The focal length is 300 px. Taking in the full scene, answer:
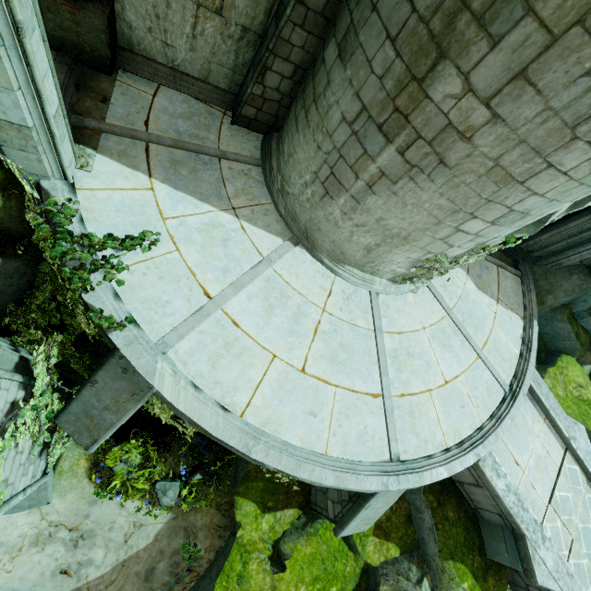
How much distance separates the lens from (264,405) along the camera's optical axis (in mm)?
5230

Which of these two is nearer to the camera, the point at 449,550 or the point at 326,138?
the point at 326,138

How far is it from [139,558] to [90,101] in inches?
400

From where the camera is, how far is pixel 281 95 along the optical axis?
648 centimetres

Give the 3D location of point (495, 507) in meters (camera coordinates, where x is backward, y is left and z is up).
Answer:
(-7.11, -4.81, -5.10)

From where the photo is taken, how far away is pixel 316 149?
565cm

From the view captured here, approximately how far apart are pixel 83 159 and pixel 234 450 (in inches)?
222

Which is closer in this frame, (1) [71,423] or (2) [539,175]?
(2) [539,175]

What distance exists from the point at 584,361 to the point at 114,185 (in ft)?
51.9

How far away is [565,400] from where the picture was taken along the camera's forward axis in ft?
33.3

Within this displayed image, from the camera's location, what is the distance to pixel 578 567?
7.30 meters

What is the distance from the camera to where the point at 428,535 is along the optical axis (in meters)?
7.41

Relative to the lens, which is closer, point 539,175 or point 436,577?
point 539,175

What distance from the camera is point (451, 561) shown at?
7.12m

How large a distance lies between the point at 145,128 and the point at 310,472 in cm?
727

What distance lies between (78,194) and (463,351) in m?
9.35

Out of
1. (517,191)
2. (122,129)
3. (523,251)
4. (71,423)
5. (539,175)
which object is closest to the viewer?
(539,175)

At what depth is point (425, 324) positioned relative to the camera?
772cm

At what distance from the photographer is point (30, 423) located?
419 centimetres

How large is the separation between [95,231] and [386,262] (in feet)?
18.5

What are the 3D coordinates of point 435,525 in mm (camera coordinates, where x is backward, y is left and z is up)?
(-7312, -3462, -5701)

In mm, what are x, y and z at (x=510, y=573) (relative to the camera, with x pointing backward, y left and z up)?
(-7773, -5648, -7324)

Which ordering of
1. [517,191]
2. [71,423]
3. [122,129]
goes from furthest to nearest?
[122,129], [71,423], [517,191]
